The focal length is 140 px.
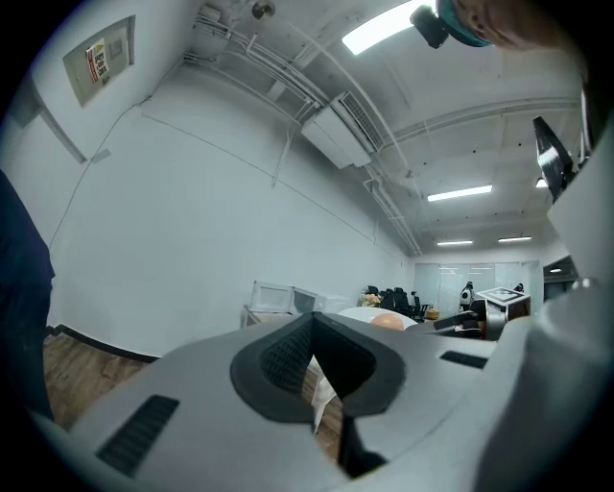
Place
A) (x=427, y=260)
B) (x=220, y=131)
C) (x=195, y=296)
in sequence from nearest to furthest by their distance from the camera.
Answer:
1. (x=195, y=296)
2. (x=220, y=131)
3. (x=427, y=260)

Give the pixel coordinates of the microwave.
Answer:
(279, 298)

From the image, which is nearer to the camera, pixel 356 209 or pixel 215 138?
pixel 215 138

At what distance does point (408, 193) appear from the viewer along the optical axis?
3333mm

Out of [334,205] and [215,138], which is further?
[334,205]

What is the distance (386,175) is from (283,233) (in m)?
2.151

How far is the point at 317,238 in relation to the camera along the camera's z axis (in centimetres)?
199.3

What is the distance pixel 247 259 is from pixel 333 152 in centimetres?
180.0

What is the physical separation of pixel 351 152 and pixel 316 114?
0.683m

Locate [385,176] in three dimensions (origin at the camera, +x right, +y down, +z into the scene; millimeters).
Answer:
(1369, -1198, 2320)

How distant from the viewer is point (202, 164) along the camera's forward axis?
106.4 centimetres

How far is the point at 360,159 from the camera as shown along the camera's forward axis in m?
1.867

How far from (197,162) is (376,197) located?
2709 millimetres

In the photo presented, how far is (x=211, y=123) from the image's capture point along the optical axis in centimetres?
106.6

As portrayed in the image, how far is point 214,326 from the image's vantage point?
108.4 cm

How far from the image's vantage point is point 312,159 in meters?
1.993

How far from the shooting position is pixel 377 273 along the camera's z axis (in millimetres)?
3281

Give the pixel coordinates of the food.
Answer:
(388, 323)

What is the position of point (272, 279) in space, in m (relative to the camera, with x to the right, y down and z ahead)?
(-0.401, 0.402, 1.525)
